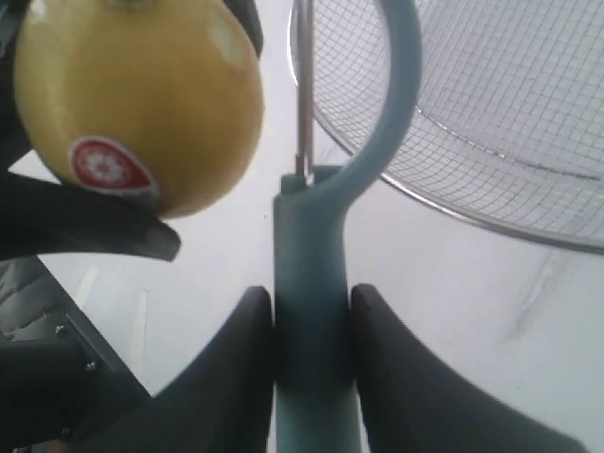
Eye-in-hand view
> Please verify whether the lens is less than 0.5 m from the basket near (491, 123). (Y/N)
Y.
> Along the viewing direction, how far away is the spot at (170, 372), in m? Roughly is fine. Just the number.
0.40
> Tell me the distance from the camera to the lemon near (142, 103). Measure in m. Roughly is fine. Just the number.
0.09
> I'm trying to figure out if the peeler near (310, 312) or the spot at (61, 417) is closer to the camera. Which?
peeler near (310, 312)
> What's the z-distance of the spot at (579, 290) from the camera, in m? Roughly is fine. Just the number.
0.25
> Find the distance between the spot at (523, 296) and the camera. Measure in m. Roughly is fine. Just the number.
0.26
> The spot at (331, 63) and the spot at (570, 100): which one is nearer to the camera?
spot at (570, 100)
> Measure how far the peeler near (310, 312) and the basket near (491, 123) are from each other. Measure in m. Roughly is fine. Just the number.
0.23
